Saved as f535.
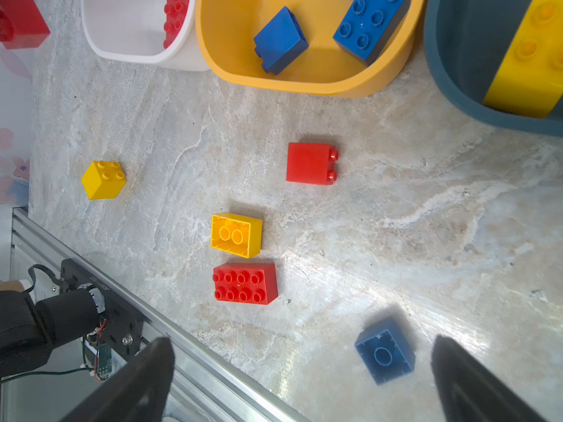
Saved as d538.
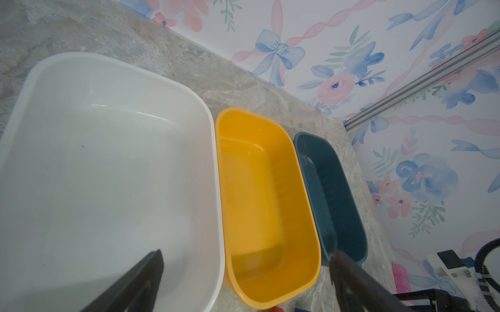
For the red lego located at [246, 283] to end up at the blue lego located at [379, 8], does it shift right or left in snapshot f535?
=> right
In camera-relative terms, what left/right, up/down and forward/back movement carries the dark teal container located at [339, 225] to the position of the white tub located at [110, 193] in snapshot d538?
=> 36.2cm to the left, then 10.6cm up, then 20.3cm back
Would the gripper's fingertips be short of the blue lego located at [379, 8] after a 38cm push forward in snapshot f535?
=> no
